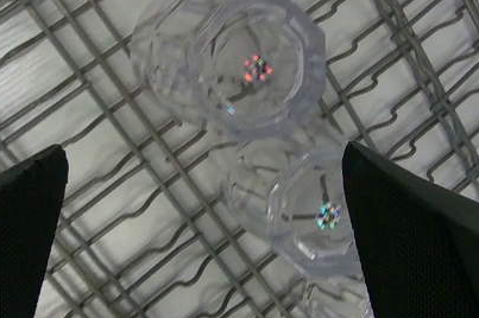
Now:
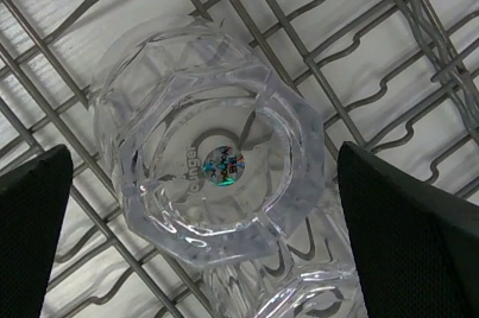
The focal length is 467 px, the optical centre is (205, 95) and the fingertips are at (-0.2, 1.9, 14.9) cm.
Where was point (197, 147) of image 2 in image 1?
[240, 57]
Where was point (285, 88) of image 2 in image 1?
[301, 15]
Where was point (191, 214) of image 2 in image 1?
[236, 105]
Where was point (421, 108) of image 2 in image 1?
[383, 64]
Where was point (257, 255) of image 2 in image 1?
[281, 137]
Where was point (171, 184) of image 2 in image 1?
[223, 84]
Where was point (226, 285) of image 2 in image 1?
[253, 169]
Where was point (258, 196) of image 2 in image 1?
[280, 95]
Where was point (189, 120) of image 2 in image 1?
[235, 37]
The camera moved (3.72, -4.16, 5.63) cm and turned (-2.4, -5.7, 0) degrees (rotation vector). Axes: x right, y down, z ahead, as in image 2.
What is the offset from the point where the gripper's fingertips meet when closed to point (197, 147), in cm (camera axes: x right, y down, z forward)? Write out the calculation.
Match in image 1: (240, 57)
Lens distortion: small
With the camera's turn undone = (240, 57) rotated by (2.4, 5.7, 0) degrees = (287, 37)
Shift in y = 37 - 147 = -110 px
Pixels from centre = 37 - 95 = -58 px
Depth = (focal length * move down - pixels from centre * move ahead) / shift = (467 * (-4.16) - (-58) * 5.63) / (-110) = (-1942.72 - (-326.54)) / (-110) = -1616.18 / (-110) = 14.7 cm
Right of the camera = (x - centre x) * depth / focal length = (197 - 205) * 14.7 / 467 = -0.3 cm
Down from the camera = (y - centre y) * depth / focal length = (147 - 95) * 14.7 / 467 = 1.6 cm
From the fingertips = (right, down, depth) - fingertips = (-0.3, 1.6, 14.7) - (-0.2, 1.9, 14.9) = (-0.1, -0.3, -0.2) cm
Would closing now pinch that exact spot? yes
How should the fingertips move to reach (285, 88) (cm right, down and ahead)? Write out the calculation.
Match in image 1: (301, 15)
Lens distortion: small
With the camera's turn undone = (301, 15) rotated by (2.4, 5.7, 0) degrees = (352, -8)
Shift in y = -8 - 88 = -96 px
Pixels from centre = -8 - 95 = -103 px
Depth = (focal length * move down - pixels from centre * move ahead) / shift = (467 * (-4.16) - (-103) * 5.63) / (-96) = (-1942.72 - (-579.89)) / (-96) = -1362.83 / (-96) = 14.2 cm
Right of the camera = (x - centre x) * depth / focal length = (285 - 205) * 14.2 / 467 = 2.4 cm
Down from the camera = (y - centre y) * depth / focal length = (88 - 95) * 14.2 / 467 = -0.2 cm
From the fingertips = (right, down, depth) - fingertips = (2.4, -0.2, 14.2) - (-0.2, 1.9, 14.9) = (2.6, -2.1, -0.7) cm
Would closing now pinch that exact spot? no
